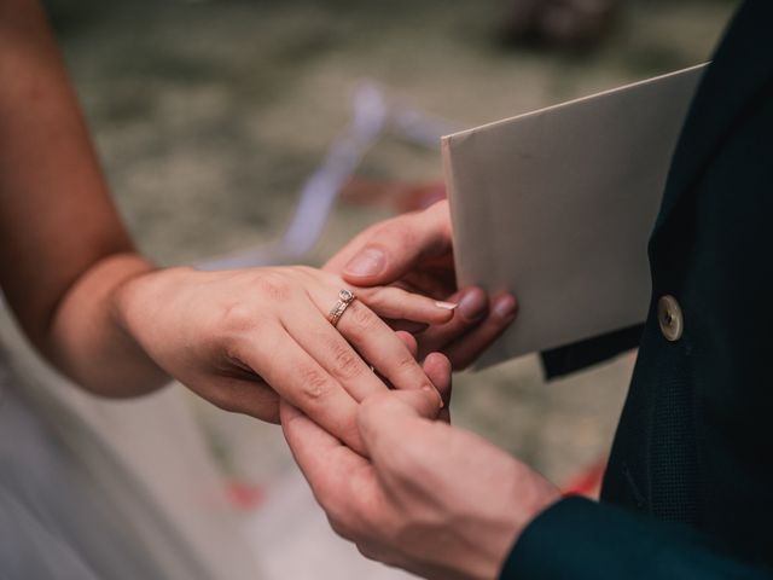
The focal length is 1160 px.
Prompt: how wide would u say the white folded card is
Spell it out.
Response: Sixteen centimetres

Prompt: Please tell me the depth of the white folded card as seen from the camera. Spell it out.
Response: Fifty-nine centimetres

